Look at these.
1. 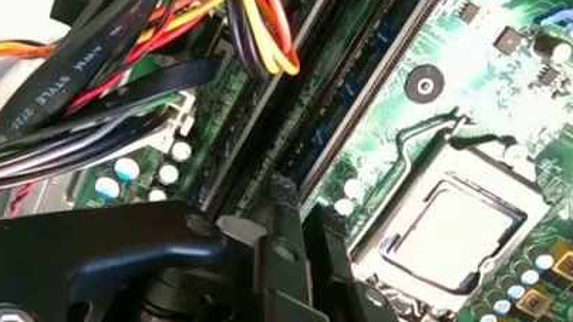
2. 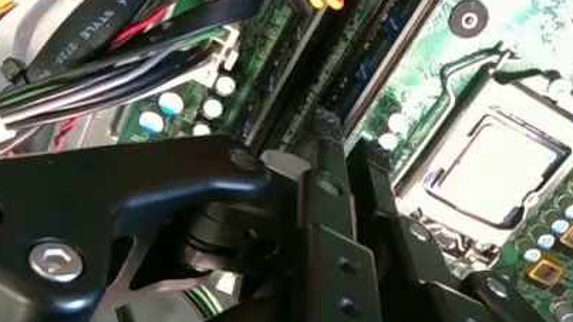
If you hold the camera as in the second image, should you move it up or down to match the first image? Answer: Up
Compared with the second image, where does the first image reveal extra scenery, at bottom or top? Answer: Top
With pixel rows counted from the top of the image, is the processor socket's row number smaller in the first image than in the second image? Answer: No
